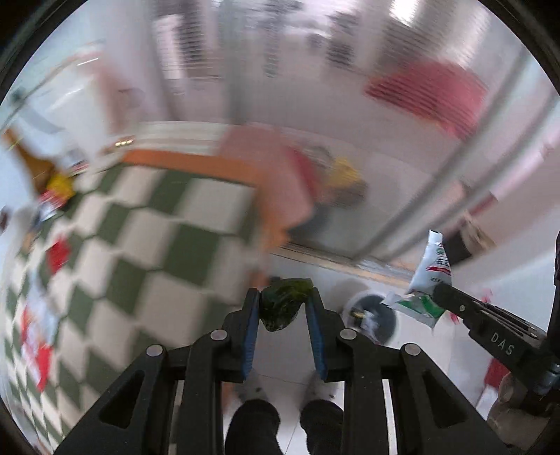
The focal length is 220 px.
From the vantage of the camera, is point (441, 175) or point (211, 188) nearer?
point (211, 188)

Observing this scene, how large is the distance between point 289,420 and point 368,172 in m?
1.094

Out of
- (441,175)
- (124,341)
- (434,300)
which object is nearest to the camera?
(434,300)

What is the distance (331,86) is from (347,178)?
276mm

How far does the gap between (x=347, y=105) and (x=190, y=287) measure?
0.432m

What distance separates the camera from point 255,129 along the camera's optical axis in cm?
34.0

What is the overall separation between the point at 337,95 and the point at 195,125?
286mm

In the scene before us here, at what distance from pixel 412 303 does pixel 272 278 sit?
0.906 m

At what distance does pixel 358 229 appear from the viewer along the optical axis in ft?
2.551

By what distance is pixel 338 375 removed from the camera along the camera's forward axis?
6.3cm

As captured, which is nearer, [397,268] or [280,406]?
[280,406]

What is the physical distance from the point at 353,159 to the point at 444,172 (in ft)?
0.802

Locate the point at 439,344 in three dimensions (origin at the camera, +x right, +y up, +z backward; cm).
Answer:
(96.8, -65.0, -91.1)

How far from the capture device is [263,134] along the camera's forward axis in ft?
1.103

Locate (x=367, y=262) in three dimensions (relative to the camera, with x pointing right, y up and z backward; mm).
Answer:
(470, -131, -1085)

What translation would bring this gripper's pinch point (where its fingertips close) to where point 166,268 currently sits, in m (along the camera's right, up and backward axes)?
(-0.142, -0.003, -0.106)

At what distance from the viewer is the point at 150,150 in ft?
1.028

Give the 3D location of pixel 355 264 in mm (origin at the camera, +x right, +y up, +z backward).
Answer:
(379, -130, -1028)

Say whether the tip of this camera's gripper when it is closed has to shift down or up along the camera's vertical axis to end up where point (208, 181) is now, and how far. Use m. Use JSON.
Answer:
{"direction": "up", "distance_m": 0.118}

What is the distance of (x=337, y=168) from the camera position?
53.9 cm

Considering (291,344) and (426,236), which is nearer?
(426,236)

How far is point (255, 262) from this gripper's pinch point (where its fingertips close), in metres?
0.212

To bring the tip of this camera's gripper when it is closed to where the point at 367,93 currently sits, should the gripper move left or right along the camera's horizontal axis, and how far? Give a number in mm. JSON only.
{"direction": "right", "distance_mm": 169}

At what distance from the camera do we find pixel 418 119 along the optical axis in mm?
321

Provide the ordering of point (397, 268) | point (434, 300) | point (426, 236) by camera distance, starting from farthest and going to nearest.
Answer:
1. point (397, 268)
2. point (426, 236)
3. point (434, 300)

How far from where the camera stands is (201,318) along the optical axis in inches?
8.56

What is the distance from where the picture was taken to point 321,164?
1.779 feet
